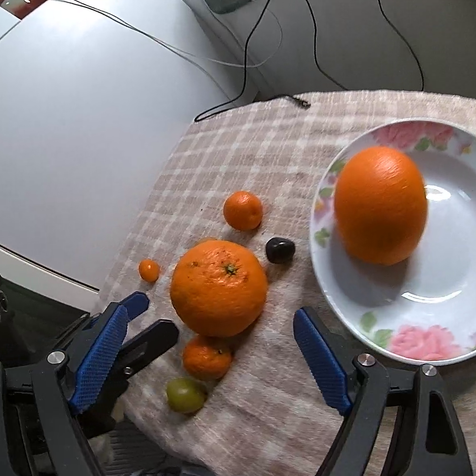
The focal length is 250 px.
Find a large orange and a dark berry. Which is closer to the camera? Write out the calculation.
Large orange: at (380, 194), depth ≈ 10.8 cm
Dark berry: at (279, 249), depth ≈ 18.9 cm
Compare the depths: 10.8 < 18.9
Answer: large orange
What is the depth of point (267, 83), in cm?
53.7
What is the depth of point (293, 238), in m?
0.206
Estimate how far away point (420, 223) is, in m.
0.099
